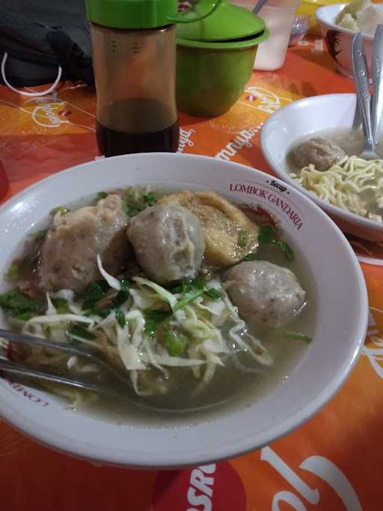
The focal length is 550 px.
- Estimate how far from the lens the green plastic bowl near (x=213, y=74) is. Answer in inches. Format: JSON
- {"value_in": 18.7}
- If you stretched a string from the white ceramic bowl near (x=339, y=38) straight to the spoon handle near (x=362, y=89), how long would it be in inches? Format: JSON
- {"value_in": 5.0}
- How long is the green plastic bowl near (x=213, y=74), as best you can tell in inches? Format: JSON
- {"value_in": 4.1}
